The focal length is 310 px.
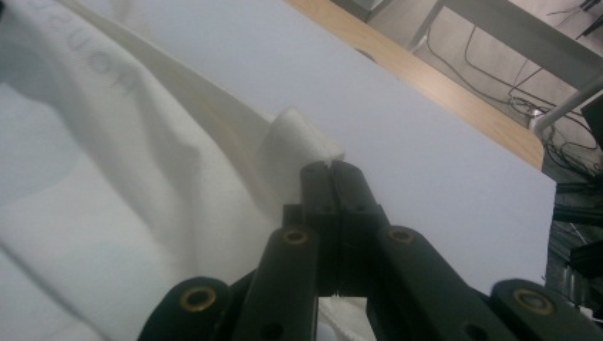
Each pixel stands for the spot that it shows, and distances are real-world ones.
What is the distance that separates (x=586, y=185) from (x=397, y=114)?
1.663m

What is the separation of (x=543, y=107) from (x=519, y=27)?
577 millimetres

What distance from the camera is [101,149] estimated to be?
19.6cm

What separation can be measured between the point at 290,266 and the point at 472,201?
26.7cm

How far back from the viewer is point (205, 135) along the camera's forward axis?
0.185 meters

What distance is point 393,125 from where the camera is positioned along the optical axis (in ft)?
0.993

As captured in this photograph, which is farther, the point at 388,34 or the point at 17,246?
the point at 388,34

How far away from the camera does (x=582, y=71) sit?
4.356ft

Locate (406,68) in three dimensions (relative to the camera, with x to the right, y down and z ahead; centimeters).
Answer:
(13.8, -13.3, 40.0)

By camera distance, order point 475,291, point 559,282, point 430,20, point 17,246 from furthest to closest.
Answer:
point 430,20
point 559,282
point 17,246
point 475,291

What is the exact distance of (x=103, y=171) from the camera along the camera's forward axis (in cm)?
19.6

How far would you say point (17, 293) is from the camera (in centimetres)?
15.8

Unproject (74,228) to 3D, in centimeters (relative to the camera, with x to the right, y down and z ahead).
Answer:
(-13.0, 3.3, 17.7)

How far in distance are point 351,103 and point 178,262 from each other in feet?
0.696

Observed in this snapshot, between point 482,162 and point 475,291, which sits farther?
point 482,162

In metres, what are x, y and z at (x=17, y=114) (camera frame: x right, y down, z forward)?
(-0.181, -0.036, 0.196)

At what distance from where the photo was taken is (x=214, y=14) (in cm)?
32.0

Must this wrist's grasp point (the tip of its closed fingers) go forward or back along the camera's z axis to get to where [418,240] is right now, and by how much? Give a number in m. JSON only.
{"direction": "back", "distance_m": 0.042}

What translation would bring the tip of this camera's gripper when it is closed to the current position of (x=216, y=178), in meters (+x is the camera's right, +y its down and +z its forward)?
(-0.058, -0.004, 0.068)

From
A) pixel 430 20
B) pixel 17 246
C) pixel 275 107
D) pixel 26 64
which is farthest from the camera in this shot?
pixel 430 20

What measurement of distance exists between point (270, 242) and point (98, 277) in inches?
5.74

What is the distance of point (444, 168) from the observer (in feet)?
0.955

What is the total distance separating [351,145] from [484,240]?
137 millimetres

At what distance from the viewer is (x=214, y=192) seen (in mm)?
179

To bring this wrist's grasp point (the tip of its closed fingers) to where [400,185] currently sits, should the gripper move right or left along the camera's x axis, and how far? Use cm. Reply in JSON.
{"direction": "right", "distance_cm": 7.7}

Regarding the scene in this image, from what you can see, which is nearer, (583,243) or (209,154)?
(209,154)

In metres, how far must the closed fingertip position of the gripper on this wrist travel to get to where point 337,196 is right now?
0.023
